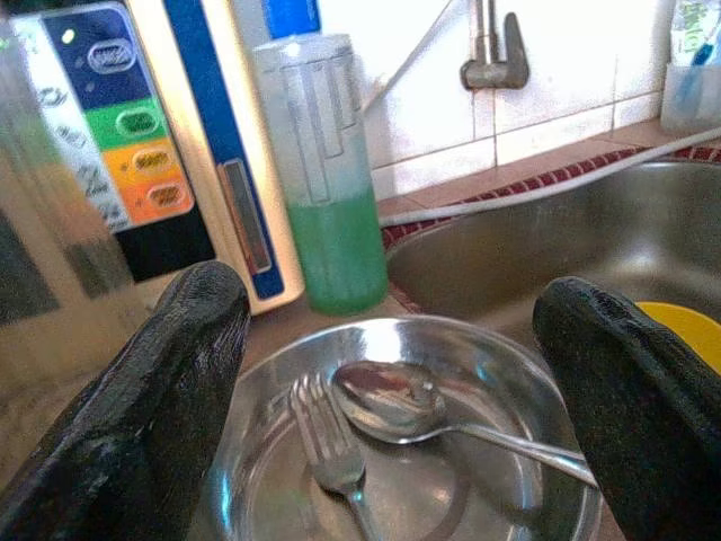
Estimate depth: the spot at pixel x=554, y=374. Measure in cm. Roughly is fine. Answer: 9 cm
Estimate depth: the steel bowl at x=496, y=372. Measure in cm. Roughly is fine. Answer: 22 cm
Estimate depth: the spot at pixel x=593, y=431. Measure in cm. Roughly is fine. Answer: 8 cm
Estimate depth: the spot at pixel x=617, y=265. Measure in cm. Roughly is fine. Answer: 54 cm
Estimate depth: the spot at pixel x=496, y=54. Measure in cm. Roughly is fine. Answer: 45 cm
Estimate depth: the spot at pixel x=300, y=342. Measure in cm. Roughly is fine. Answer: 25 cm
